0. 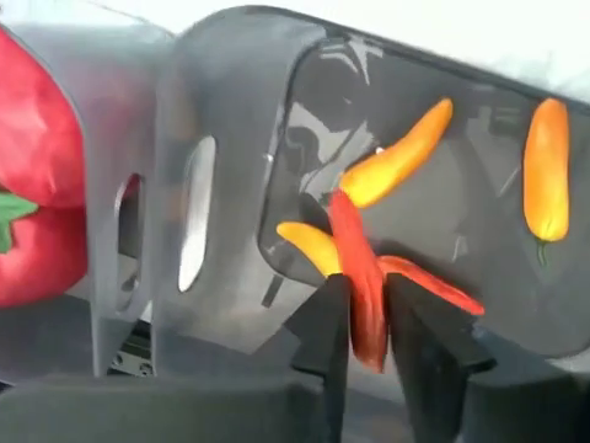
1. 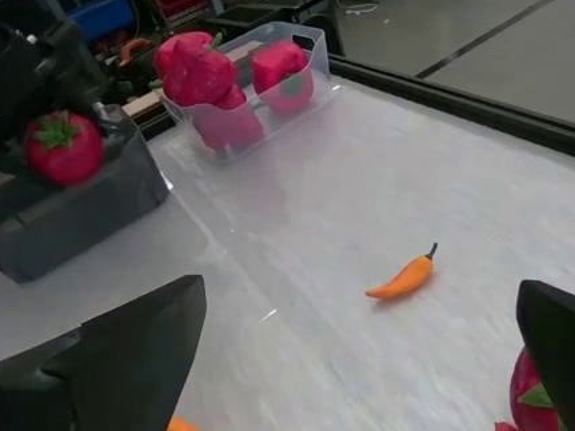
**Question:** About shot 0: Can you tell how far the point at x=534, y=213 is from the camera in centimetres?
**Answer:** About 14.1 cm from the camera.

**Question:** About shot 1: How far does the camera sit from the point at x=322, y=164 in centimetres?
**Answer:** I'd estimate 45.6 cm.

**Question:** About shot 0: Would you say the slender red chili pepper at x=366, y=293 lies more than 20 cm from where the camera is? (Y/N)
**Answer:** N

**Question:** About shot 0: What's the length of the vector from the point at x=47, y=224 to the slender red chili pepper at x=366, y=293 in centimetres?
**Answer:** About 13.5 cm.

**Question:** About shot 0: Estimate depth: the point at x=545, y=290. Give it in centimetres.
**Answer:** Approximately 17.3 cm.

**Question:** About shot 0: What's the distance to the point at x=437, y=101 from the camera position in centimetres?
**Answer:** The depth is 14.8 cm.

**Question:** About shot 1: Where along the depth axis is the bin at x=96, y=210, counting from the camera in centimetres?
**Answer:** It's roughly 44.8 cm from the lens.

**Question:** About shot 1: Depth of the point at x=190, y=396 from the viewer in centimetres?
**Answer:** 29.8 cm.

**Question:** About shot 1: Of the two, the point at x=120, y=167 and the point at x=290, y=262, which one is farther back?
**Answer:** Looks like the point at x=120, y=167.

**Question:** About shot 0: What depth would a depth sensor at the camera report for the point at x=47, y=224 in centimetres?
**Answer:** Looks like 16.4 cm.

